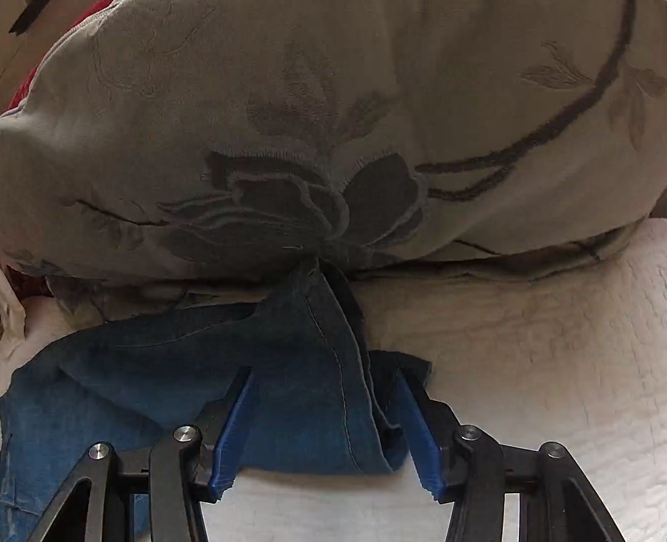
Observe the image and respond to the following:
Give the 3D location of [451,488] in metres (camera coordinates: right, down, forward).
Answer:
(0.031, 0.054, 0.060)

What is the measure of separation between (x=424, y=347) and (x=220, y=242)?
0.140 m

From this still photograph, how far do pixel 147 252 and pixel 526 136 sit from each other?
22.1 centimetres

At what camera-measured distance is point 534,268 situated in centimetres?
18.8

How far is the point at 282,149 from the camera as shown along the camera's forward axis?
12.1cm

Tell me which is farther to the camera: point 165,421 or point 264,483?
point 165,421

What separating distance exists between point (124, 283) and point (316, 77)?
0.777ft

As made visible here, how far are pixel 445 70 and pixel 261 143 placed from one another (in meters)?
0.079

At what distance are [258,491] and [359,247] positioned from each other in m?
0.158

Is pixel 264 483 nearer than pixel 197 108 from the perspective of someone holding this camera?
No

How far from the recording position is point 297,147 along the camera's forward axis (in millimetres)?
121

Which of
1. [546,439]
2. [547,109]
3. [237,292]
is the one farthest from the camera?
[237,292]

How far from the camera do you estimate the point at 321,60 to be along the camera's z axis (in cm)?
9.5

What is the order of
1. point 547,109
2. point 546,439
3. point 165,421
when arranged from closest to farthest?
point 547,109 → point 546,439 → point 165,421

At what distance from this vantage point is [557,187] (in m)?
0.122

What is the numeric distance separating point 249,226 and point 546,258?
19.6 centimetres

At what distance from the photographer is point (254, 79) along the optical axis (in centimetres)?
9.9

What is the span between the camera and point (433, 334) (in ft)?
0.620

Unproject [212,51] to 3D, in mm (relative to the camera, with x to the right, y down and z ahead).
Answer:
(-45, -86, 90)

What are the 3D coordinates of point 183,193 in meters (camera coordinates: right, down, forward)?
(-0.073, -0.039, 0.137)

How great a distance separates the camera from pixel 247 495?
14.5 cm

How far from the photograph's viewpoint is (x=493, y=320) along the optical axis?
18.3cm

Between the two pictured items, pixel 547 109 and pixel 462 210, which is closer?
pixel 547 109
